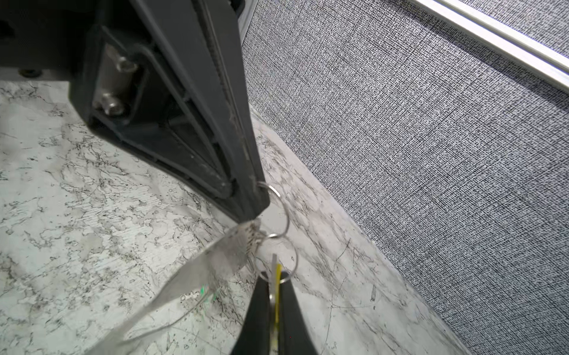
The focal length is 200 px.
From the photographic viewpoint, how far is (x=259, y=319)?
0.215ft

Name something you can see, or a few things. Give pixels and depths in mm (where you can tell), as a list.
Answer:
- keyring [215,264]
- yellow-tagged key [278,273]: 91 mm
- green glint [203,289]: 273 mm

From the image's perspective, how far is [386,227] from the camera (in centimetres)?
57.6

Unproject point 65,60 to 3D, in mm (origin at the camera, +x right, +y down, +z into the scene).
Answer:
(-80, -39, 76)

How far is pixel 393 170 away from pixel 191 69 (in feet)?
1.973

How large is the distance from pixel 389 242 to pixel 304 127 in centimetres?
42.4

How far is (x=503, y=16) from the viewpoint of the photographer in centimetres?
37.8

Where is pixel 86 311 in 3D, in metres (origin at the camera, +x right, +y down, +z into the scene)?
(-0.197, 0.137, 0.206)

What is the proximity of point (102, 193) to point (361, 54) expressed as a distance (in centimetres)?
64.5

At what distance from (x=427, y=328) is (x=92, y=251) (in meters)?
0.644

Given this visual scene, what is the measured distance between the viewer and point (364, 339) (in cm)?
34.7

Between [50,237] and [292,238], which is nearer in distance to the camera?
[50,237]

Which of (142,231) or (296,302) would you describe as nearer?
(296,302)

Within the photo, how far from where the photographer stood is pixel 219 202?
86 millimetres

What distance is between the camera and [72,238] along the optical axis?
0.240 meters

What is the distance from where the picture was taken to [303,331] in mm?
61

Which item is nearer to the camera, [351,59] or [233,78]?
[233,78]

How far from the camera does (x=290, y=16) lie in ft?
2.143
